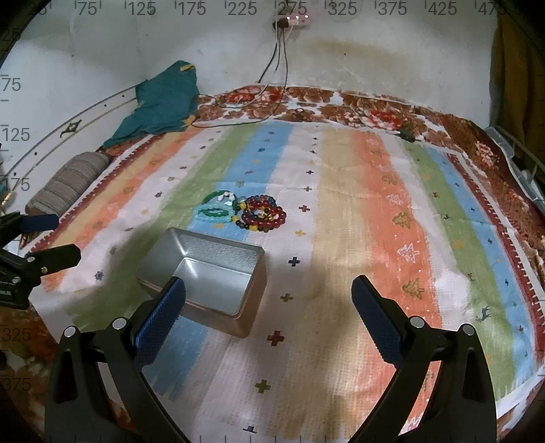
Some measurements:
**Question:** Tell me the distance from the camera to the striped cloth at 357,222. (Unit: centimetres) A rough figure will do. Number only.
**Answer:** 34

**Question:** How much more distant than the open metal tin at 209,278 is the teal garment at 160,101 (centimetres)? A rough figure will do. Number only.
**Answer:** 49

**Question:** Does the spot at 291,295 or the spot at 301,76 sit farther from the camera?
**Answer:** spot at 301,76

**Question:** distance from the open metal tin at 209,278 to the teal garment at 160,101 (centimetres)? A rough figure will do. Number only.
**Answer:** 93

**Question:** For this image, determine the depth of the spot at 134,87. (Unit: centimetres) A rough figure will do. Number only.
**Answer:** 88

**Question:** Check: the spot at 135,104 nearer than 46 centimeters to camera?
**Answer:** no

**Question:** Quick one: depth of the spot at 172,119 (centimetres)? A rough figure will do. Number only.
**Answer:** 77

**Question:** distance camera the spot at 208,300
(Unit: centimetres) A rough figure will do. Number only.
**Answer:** 25

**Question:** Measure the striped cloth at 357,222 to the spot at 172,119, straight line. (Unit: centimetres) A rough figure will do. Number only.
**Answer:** 86

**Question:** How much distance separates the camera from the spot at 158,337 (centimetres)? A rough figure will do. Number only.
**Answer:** 7

